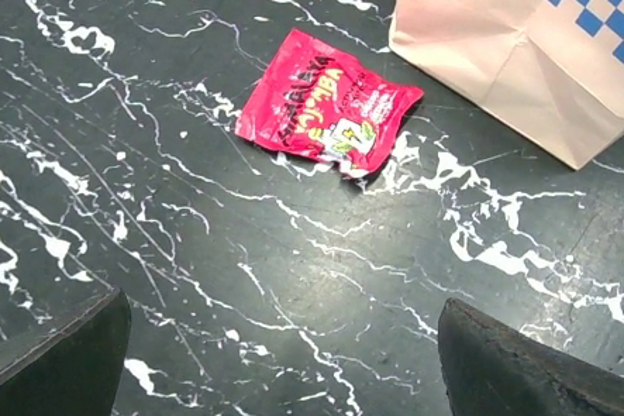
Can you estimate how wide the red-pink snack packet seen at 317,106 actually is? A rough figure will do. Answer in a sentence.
To fit around the red-pink snack packet seen at 317,106, the fingers should spread 10 cm.
